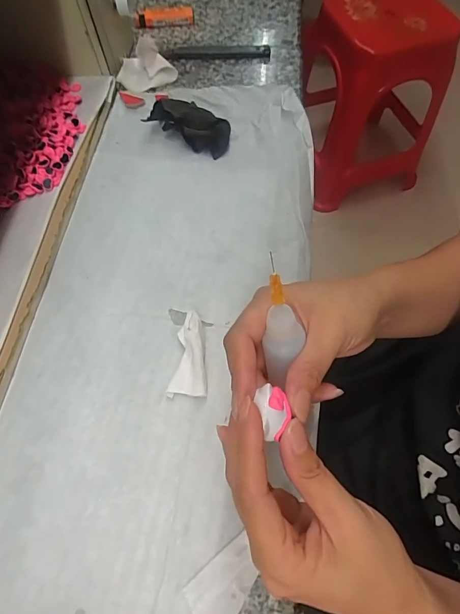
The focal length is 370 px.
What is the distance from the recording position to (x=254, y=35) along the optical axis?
1.637 ft

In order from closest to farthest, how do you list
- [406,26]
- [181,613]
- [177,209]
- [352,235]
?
[181,613] < [177,209] < [406,26] < [352,235]

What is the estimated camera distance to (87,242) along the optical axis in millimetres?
350

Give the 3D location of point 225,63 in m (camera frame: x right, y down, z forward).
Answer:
(-0.005, -0.306, 0.467)

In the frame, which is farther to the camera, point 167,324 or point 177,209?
point 177,209

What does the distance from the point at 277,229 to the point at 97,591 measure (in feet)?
1.013

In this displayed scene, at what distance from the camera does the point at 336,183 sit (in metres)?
1.263

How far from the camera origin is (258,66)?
1.540 ft

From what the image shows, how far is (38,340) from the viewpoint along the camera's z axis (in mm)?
314

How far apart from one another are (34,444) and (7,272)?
0.149 m

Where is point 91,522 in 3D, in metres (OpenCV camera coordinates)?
(-0.094, 0.146, 0.252)

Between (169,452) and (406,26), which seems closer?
(169,452)

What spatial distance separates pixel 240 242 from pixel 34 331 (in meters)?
0.198

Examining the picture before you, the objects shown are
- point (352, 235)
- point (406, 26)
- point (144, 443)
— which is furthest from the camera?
point (352, 235)

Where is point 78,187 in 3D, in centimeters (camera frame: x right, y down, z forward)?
(-15.1, -11.9, 37.0)

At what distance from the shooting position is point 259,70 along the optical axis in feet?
1.537

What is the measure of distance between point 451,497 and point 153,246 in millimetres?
331

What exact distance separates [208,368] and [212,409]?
0.032 meters

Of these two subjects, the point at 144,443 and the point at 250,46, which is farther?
the point at 250,46

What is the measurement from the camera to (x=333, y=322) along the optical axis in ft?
0.677

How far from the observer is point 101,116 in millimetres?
415

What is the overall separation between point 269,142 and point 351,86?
0.762m

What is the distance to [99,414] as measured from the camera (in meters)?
0.285
